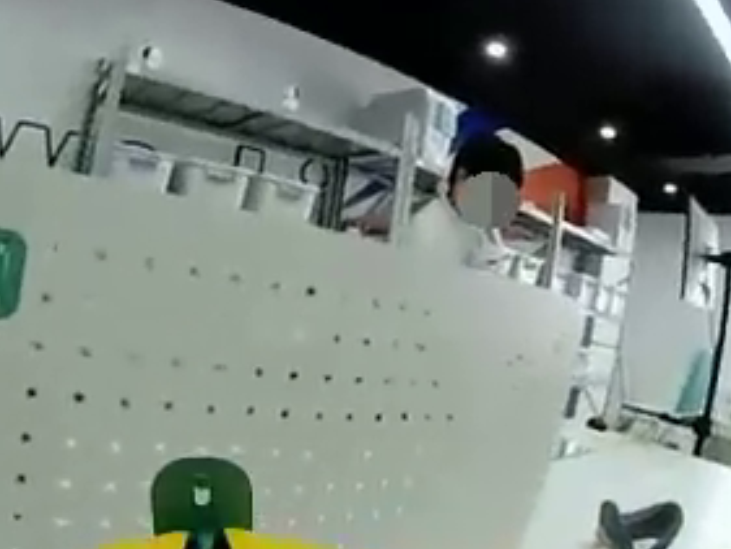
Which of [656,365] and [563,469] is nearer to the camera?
[563,469]

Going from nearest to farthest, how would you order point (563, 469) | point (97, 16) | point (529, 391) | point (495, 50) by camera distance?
point (529, 391) < point (563, 469) < point (97, 16) < point (495, 50)

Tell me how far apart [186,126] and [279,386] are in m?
2.637

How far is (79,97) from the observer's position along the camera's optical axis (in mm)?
2308

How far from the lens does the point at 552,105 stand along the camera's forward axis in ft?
13.446

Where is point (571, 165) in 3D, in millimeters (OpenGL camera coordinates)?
(2027, 1002, -4974)

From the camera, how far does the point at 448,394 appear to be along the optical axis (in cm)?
42.3

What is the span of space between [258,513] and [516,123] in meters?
4.488

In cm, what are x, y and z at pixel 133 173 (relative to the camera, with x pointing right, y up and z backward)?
(-89.8, 40.8, -200.3)

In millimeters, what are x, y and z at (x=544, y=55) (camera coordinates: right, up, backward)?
(1323, 1446, -3464)

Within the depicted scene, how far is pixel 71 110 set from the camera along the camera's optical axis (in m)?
2.292

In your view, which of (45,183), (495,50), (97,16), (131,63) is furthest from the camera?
(495,50)

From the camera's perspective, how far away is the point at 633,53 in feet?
10.678

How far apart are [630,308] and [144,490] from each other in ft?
18.052

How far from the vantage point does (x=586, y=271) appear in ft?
15.256

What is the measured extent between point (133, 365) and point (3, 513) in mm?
115

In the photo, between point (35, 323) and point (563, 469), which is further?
point (563, 469)

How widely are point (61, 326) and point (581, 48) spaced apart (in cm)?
382.3

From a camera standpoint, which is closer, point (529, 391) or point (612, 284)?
point (529, 391)

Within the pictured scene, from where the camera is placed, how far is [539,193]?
14.813ft

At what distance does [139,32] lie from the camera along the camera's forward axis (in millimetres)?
2469

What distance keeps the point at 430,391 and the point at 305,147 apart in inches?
106.64

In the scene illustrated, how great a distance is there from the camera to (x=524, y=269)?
382.9 cm
